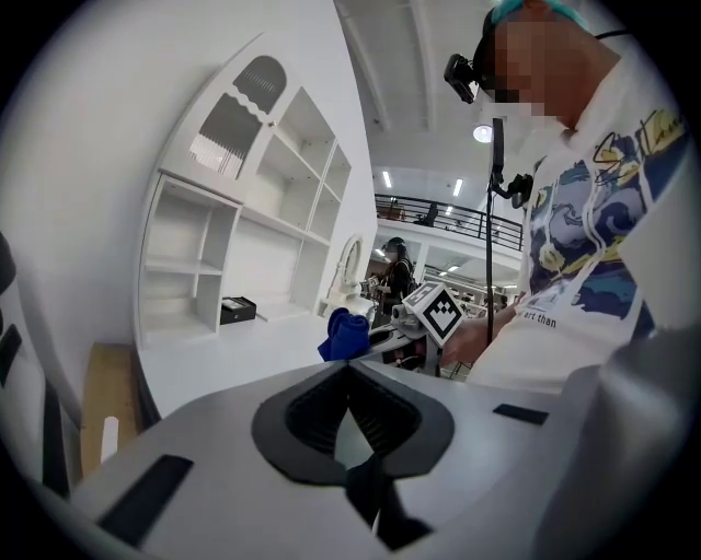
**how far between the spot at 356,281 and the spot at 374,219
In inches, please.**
40.7in

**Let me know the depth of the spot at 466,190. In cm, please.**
399.0cm

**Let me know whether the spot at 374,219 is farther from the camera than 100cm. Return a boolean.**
true

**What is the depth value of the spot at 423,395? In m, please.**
0.060m

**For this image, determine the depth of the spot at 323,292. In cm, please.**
155.0cm

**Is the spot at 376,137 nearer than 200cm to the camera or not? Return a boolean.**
false

